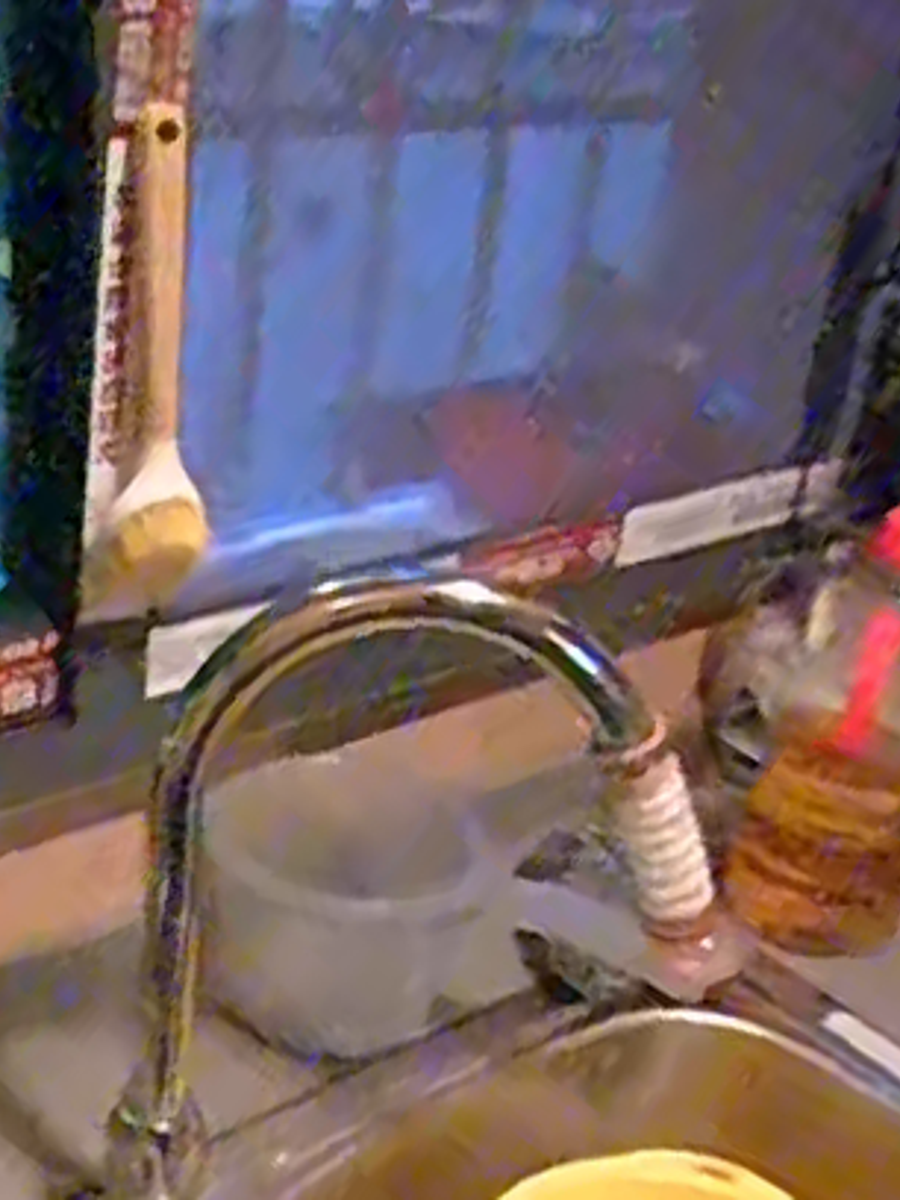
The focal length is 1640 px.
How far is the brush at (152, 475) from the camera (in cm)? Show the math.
Opposite edges: (182, 107), (116, 621)
Actual span across the line of sight ~ 22.5 cm
Apparent span = sqrt((182 - 116)**2 + (621 - 107)**2) = 518 px
Distance = focal length * actual span / apparent span = 1640 * 22.5 / 518 = 71.2 cm
